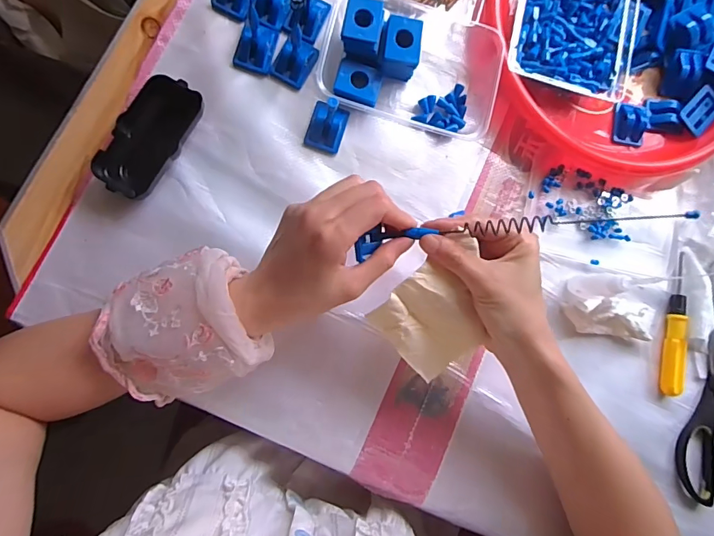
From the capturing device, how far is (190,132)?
393mm

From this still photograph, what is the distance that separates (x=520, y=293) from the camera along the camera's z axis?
1.072ft

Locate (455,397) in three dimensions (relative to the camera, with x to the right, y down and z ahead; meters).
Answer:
(0.095, 0.124, 0.419)

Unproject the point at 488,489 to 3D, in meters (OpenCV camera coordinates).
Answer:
(0.127, 0.214, 0.421)

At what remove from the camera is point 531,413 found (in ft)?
1.211

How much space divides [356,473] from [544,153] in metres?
0.366

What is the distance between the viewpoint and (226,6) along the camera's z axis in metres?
0.415

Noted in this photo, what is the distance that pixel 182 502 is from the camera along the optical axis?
0.332 m

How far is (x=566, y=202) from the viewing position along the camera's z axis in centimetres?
44.7

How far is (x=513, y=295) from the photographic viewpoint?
32.4cm

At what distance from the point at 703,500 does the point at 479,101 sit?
1.518 feet

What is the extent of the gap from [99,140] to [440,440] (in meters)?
0.419

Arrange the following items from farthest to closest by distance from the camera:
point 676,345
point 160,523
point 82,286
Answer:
1. point 676,345
2. point 82,286
3. point 160,523

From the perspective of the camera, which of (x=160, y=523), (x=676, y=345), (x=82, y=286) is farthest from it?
(x=676, y=345)

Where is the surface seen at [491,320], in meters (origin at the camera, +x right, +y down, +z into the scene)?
(0.101, 0.040, 0.328)

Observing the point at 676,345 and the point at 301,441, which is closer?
the point at 301,441

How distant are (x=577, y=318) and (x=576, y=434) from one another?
0.424ft

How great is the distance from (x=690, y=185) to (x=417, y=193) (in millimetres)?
304

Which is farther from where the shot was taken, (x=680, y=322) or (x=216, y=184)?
(x=680, y=322)

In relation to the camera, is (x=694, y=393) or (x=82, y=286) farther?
(x=694, y=393)

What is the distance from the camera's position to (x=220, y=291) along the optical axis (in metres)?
0.314

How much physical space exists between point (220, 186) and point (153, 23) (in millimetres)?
169

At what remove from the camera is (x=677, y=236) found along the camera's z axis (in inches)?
18.22
